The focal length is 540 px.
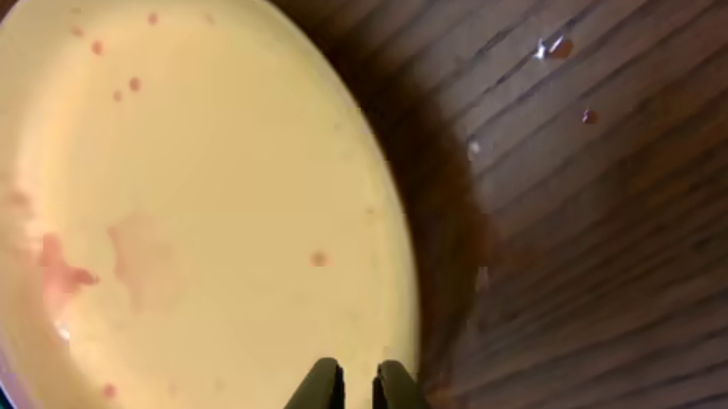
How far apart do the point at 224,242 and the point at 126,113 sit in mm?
61

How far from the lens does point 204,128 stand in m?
0.188

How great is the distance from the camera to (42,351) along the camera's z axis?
0.227 meters

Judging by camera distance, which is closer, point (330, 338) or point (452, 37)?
point (452, 37)

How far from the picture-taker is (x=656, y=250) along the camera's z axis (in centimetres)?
15.0

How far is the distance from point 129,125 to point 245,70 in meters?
0.055

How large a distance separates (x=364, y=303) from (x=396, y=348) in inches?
0.69

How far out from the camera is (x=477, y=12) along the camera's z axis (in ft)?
0.510

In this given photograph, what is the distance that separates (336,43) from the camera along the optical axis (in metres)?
0.172

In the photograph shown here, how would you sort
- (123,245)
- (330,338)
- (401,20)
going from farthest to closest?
(123,245) > (330,338) > (401,20)

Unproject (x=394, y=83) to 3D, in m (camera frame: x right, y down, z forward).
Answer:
(0.010, -0.038, 0.168)

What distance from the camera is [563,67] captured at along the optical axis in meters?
0.150

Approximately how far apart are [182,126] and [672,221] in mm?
159

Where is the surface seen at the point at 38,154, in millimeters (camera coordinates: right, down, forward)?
(-133, -20, 215)

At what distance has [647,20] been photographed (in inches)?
5.55

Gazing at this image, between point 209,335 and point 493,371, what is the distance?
107 mm

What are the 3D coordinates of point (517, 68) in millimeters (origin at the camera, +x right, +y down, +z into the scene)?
(44, -39, 154)

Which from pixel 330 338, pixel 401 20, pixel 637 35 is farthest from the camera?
pixel 330 338

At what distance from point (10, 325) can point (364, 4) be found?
0.647 feet

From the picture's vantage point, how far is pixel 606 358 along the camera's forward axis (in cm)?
16.0

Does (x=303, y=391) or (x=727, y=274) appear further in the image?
(x=727, y=274)

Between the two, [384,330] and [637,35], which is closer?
[637,35]

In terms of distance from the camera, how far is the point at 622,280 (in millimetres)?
155
